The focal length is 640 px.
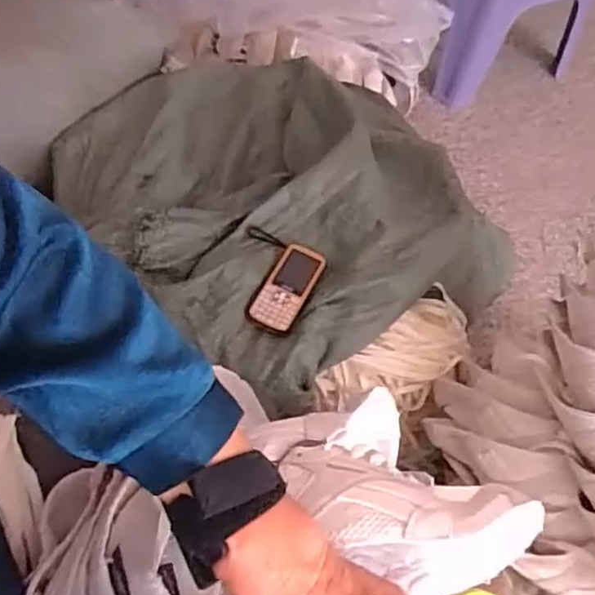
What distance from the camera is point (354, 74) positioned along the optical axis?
121.0 cm

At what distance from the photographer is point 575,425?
1.958 ft

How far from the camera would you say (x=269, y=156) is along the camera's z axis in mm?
1004

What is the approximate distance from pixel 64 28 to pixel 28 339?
912 mm

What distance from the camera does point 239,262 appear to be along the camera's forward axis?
791mm

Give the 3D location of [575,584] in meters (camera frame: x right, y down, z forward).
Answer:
(0.262, 0.270, 0.614)

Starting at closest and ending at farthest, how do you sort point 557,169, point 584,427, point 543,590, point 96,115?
point 584,427, point 543,590, point 96,115, point 557,169

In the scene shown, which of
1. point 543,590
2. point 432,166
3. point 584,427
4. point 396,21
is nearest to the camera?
point 584,427

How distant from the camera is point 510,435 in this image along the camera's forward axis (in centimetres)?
66.9

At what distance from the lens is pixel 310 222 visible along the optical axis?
837mm

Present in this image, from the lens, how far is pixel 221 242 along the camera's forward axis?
0.818 metres

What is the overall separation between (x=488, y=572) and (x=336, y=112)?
2.400 ft

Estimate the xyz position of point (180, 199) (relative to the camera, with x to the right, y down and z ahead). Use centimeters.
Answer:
(-16.1, -13.5, 88.0)

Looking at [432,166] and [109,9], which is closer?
[432,166]

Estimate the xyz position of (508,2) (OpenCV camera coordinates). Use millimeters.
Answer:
(402, -565, 1227)

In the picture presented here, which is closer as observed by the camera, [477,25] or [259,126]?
[259,126]

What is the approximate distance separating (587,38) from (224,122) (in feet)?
3.264

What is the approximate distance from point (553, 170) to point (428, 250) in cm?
68.8

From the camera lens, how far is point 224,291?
30.12 inches

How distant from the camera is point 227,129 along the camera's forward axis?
1.031 meters

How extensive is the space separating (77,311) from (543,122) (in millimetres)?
1327

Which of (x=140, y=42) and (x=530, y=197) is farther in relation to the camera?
(x=530, y=197)

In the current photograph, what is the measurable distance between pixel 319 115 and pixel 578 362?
1.912 feet
